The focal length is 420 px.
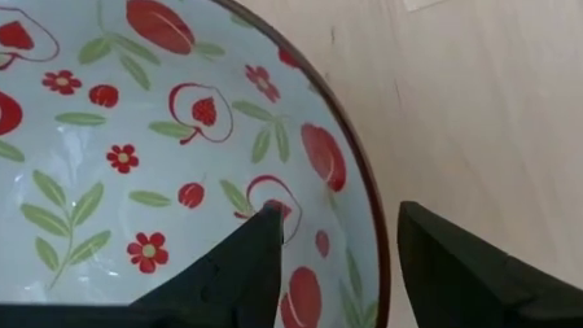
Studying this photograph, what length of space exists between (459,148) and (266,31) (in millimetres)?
75

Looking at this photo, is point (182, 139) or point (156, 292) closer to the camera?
point (156, 292)

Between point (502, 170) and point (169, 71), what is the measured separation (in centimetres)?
9.7

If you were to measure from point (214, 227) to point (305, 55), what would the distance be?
0.059m

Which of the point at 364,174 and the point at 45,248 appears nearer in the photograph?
the point at 364,174

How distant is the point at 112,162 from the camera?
0.126 m

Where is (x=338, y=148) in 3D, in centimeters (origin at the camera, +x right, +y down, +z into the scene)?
(0.9, -0.3, 7.7)

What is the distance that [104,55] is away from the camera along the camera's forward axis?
102mm

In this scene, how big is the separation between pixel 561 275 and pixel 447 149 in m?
0.049

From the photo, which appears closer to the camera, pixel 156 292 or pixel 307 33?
pixel 156 292

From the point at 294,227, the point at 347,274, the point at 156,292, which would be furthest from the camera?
the point at 294,227

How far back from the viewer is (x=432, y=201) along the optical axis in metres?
0.124

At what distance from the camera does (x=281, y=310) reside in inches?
4.47

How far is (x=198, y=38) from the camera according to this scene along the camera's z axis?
0.088 metres

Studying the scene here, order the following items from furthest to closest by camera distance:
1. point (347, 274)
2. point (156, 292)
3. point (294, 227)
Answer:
point (294, 227), point (347, 274), point (156, 292)

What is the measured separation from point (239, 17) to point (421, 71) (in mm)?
67

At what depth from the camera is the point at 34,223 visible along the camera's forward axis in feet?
0.402

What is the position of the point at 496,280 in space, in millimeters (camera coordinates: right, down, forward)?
(32, 18, 66)

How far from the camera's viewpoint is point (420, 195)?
0.124 m

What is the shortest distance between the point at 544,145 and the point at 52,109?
0.138 metres

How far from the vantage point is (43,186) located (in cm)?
12.2

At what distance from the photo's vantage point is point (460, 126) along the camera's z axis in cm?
12.1

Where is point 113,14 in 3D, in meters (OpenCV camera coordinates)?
(-0.038, -0.032, 0.088)
